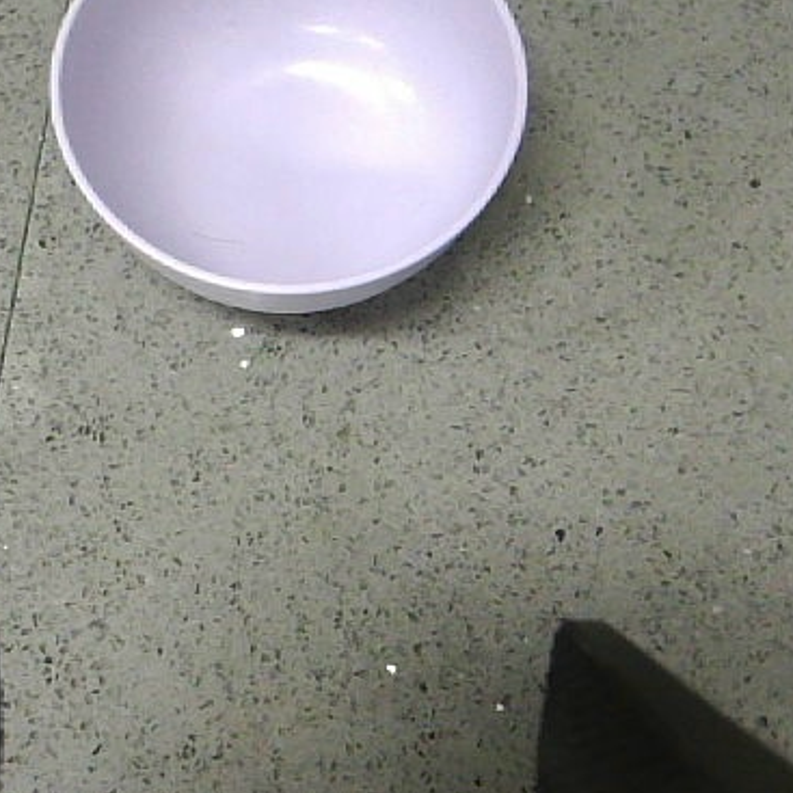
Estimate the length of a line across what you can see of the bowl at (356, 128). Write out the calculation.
Real size ≈ 12.8 cm
Endpoints: (55, 128), (521, 128)
Size in pixels = 521 − 55 = 466 px
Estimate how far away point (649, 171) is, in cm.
35.8
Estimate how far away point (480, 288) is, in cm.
34.4
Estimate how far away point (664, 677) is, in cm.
10.3
